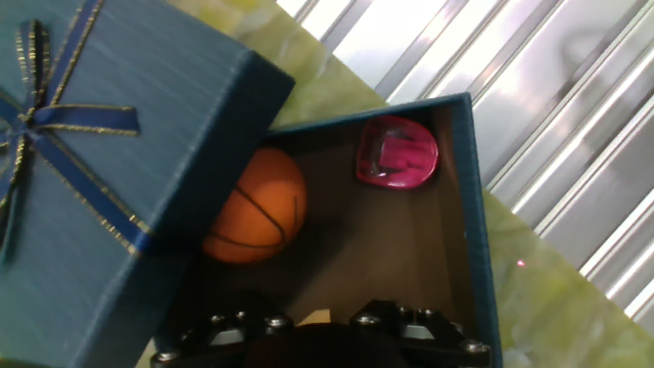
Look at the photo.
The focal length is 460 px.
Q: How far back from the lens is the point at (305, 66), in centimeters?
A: 25.2
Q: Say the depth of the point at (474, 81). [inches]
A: 10.2
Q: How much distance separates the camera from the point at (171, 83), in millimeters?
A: 158
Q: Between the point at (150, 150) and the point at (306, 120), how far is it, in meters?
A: 0.110
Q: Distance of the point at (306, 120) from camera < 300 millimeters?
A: yes
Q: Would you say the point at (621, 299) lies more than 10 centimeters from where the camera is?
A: yes
